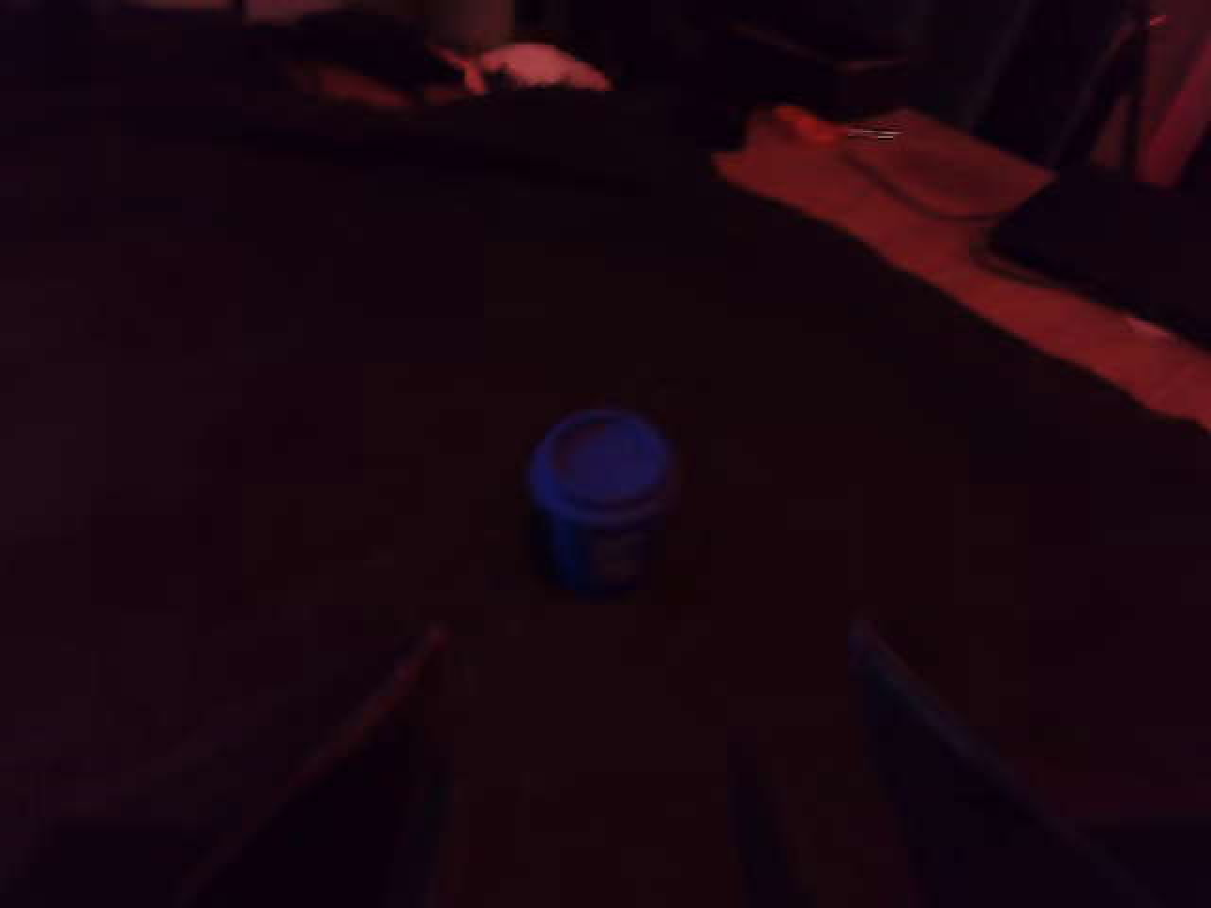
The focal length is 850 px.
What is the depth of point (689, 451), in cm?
27.6
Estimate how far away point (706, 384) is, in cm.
30.6
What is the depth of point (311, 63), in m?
0.51
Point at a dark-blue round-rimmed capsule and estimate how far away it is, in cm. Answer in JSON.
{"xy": [602, 468], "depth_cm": 20.0}
